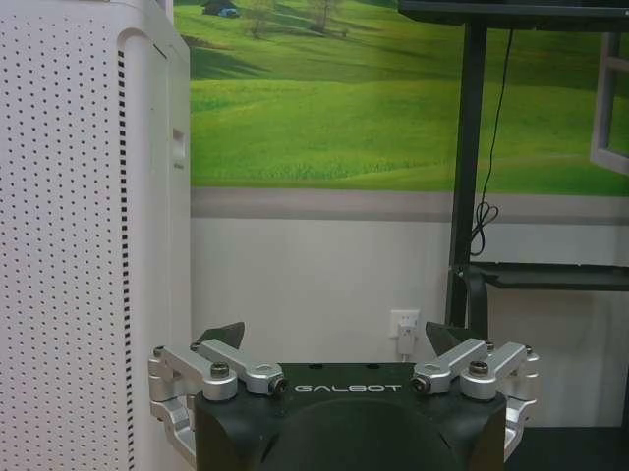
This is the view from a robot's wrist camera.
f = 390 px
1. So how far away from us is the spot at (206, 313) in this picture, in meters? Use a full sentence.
The spot at (206, 313) sits 1.099 meters from the camera.
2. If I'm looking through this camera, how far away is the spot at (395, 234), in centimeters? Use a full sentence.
The spot at (395, 234) appears at a camera distance of 109.8 centimeters.
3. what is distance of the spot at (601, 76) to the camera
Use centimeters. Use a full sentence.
From where the picture was taken, the spot at (601, 76) is about 107.2 centimeters away.
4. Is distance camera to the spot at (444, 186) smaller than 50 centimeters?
no
